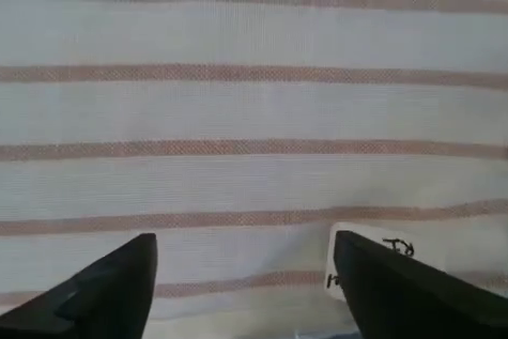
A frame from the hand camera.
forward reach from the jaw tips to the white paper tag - 50 mm
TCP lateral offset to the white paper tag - Right: 87 mm
